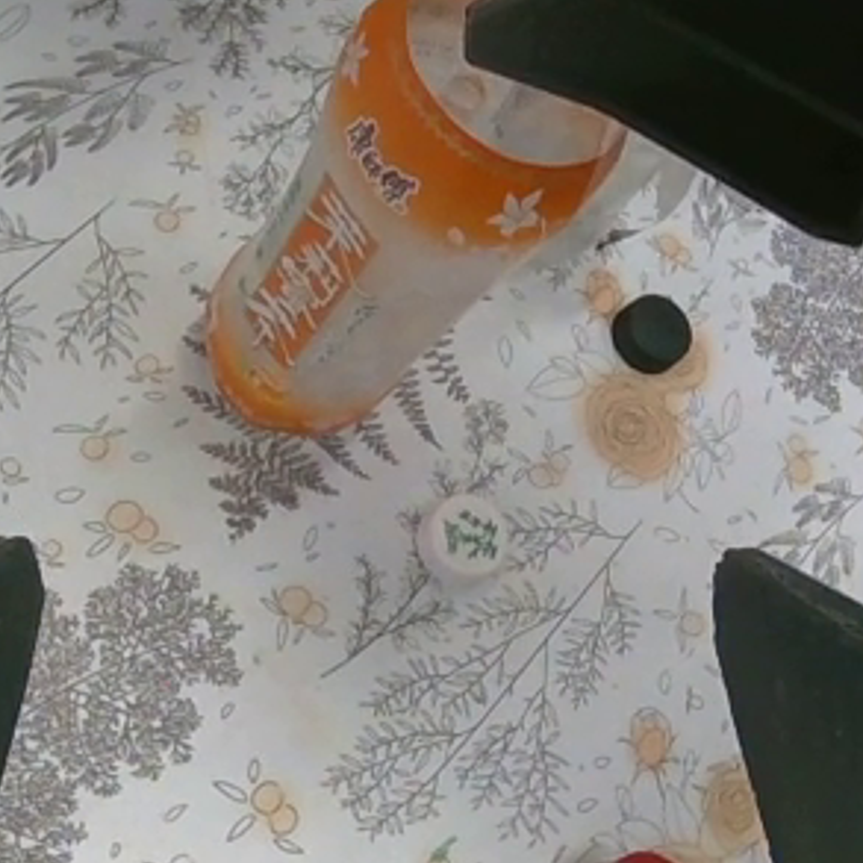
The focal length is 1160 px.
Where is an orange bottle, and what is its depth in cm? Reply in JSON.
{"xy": [443, 169], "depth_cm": 24.7}
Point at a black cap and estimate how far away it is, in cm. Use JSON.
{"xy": [652, 334], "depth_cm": 44.8}
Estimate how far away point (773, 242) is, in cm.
50.4
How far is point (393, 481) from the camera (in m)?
0.396
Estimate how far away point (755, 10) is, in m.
0.186
